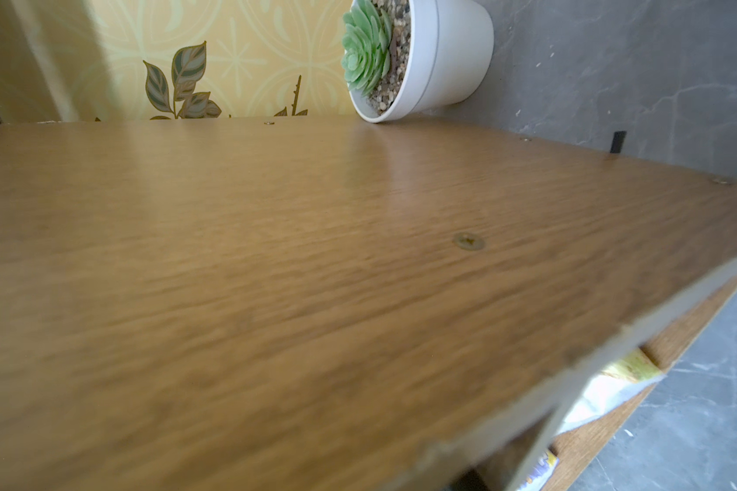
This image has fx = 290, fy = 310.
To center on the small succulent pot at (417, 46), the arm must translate right.
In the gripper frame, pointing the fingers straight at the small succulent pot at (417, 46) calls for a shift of 47 mm right and 120 mm up.
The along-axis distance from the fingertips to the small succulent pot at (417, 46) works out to 163 mm.
